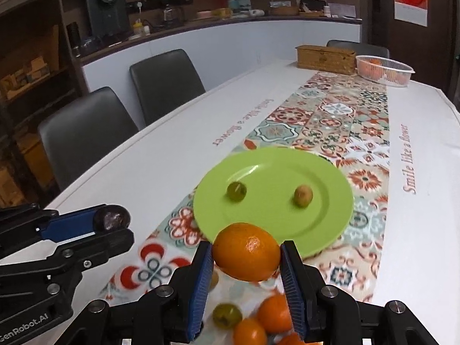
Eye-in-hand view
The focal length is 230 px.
How broad is the orange seen at (x=245, y=252)? Give it in centimetres. -> Roughly 3.3 cm.
For the log: distance between the orange seen at (x=245, y=252) and the brown round fruit seen at (x=302, y=195)? Give it in centimetres. -> Roughly 21.1 cm.
Check which of the green tomato seen at (x=226, y=315) and the green plate seen at (x=271, y=173) is farther from the camera. -> The green plate.
Check which of the orange seen at (x=245, y=252) and the brown round fruit seen at (x=302, y=195) is farther from the camera. -> The brown round fruit.
Compute the norm of the vector from the green tomato seen at (x=226, y=315) to the green plate seen at (x=271, y=173). Give it in centimetres. -> Roughly 23.4 cm.
